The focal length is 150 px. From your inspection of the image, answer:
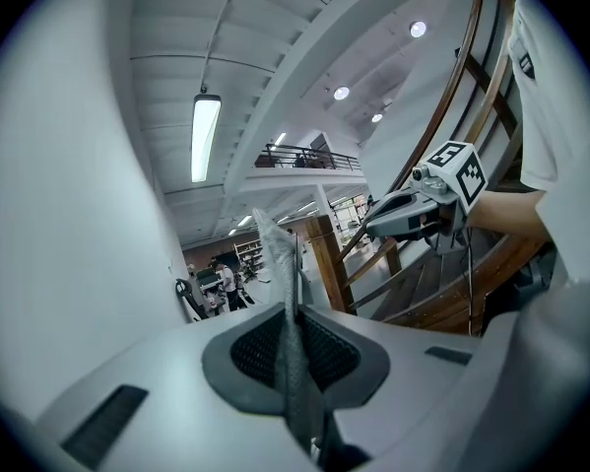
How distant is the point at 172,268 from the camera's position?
1.411 metres

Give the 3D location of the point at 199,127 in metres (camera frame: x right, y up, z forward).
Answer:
(-0.718, 0.822, 0.844)

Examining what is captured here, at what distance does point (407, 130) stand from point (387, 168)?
0.557m

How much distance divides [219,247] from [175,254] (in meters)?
3.796

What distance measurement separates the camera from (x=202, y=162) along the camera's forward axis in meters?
1.253

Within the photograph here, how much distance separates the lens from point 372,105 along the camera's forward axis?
176.09 inches

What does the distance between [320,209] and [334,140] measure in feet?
12.603

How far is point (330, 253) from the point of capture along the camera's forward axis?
1.127 meters

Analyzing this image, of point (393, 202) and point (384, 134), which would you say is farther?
point (384, 134)

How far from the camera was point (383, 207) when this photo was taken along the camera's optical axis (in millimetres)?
220

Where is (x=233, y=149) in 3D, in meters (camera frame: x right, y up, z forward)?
(-0.826, 1.183, 1.752)

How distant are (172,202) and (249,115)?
194.1 cm

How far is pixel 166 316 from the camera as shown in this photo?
71.4cm

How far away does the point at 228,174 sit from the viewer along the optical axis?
7.352 feet

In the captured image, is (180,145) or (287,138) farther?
(287,138)

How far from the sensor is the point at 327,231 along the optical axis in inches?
44.93

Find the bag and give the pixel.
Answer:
(290,324)

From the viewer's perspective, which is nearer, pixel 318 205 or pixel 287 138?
pixel 318 205
